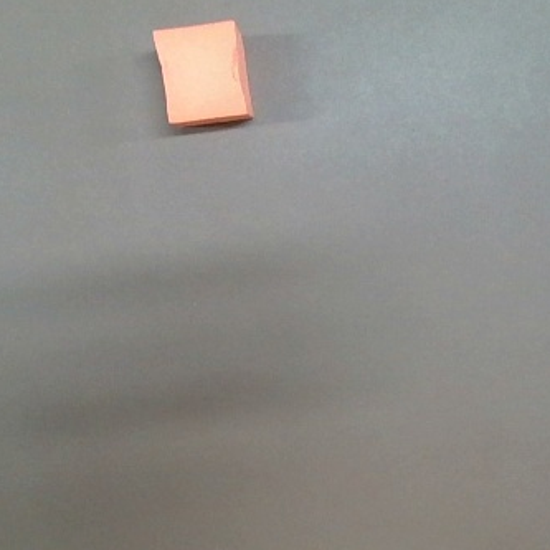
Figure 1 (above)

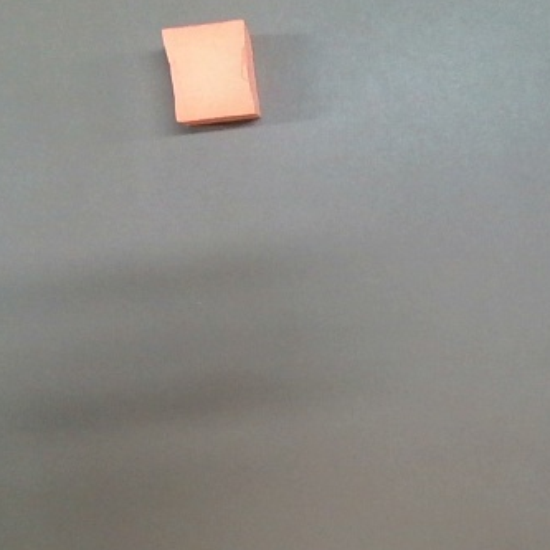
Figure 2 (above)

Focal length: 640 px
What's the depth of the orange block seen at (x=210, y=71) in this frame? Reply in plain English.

Roughly 45.6 centimeters from the viewpoint.

